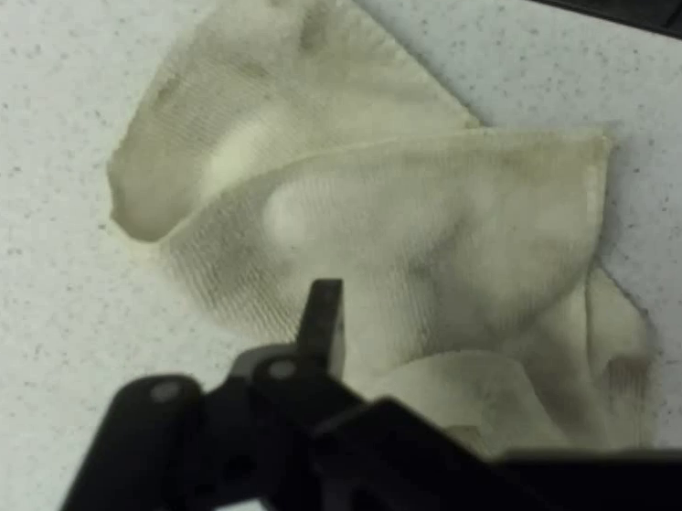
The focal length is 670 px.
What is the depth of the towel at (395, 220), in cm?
24.6
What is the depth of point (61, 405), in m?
0.264
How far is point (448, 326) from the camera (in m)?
0.239
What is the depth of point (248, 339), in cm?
25.7
